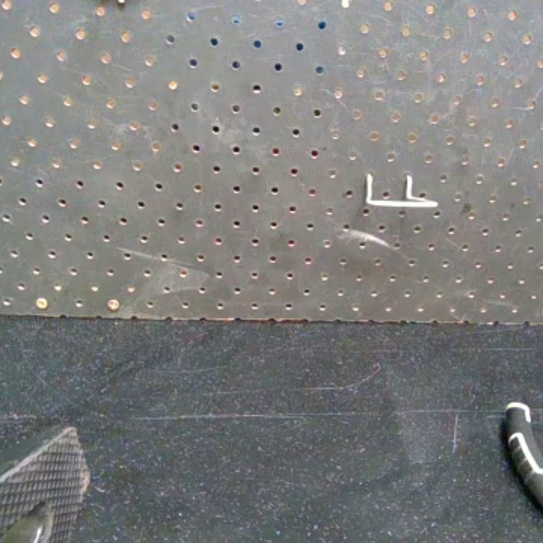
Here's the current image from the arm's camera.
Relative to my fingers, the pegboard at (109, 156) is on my left.
